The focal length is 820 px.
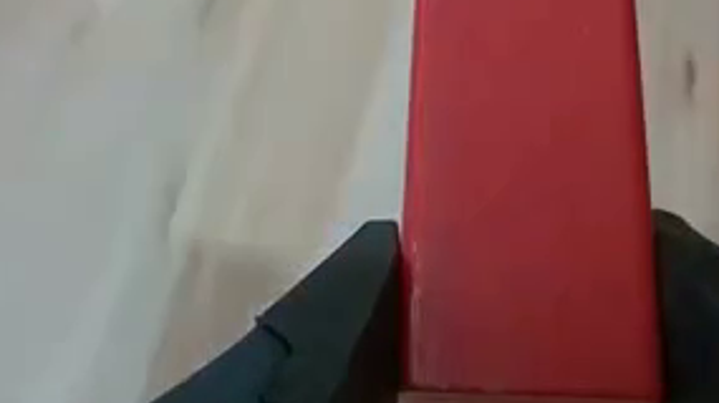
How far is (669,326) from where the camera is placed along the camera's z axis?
0.087m

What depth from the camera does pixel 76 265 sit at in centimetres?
19.9

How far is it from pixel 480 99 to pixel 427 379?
34 mm

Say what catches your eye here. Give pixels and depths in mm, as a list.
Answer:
- red block [528,172]: 95 mm

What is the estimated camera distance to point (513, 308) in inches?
3.52

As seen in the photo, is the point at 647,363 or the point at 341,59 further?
the point at 341,59

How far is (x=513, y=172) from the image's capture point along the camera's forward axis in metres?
0.095

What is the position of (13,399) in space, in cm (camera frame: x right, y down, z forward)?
(-7.3, 4.2, 18.7)

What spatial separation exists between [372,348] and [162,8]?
17.8 centimetres

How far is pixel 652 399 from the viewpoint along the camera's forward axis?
86 millimetres

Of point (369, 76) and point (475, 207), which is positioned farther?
point (369, 76)

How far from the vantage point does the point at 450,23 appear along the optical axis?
0.103m

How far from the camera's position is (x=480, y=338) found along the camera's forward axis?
8.9 cm

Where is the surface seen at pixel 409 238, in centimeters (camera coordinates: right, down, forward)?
(0.6, 0.4, 9.4)

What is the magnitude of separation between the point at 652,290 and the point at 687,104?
0.418 feet

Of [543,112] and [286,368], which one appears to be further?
[543,112]

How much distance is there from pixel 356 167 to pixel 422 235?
11.0 centimetres

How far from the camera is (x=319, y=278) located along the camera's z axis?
8.8 centimetres
